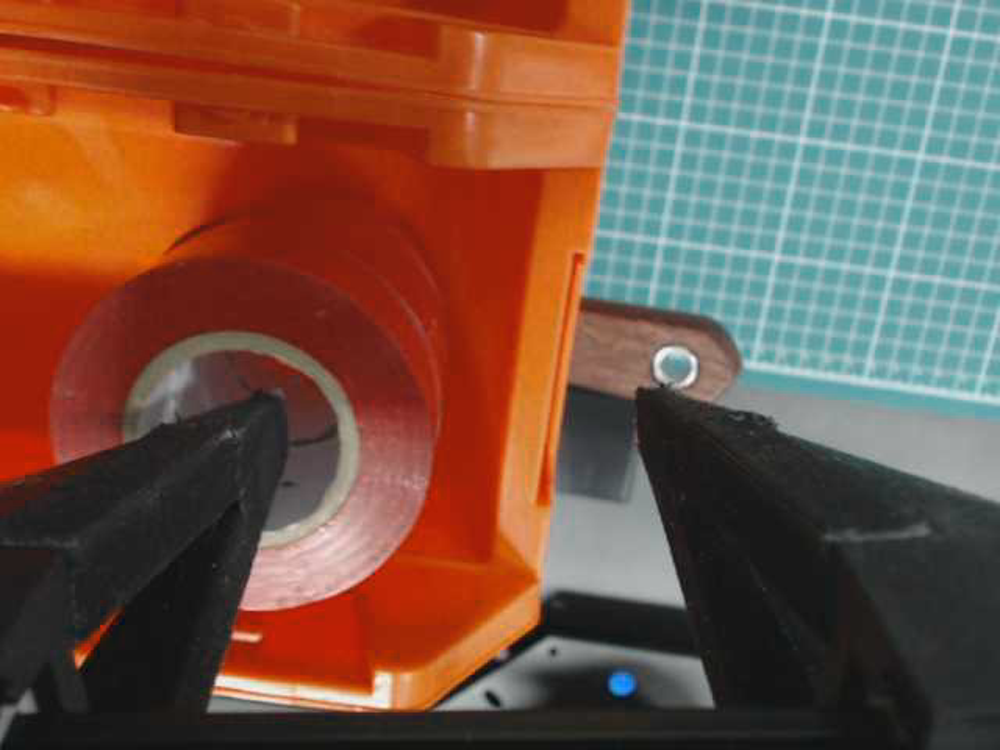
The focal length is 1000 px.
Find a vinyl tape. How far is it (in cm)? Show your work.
Pixel: (213, 327)
Edges: (127, 284), (418, 516)
Size in pixels = √((418 − 127)² + (516 − 284)²) = 372 px
Actual size ≈ 5.7 cm
Depth = focal length × actual size ÷ size in pixels = 1000 × 5.7 ÷ 372 = 15.3 cm
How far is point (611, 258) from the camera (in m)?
0.442
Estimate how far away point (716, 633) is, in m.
0.130
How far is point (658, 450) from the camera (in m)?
0.152
